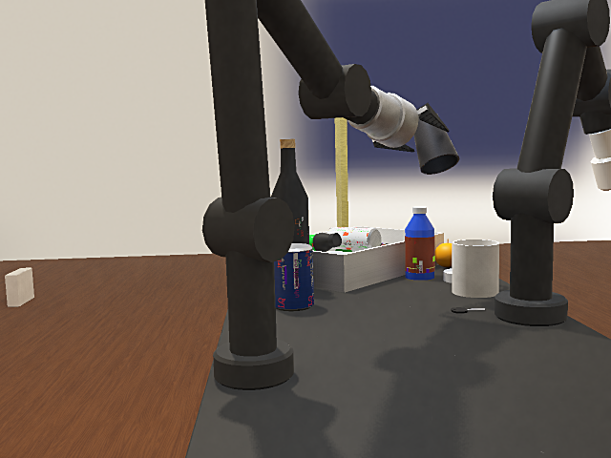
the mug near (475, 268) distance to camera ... 43.5 in
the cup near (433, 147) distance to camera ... 42.2 in
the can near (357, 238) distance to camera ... 55.1 in
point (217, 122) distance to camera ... 27.2 in
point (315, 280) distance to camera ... 48.4 in
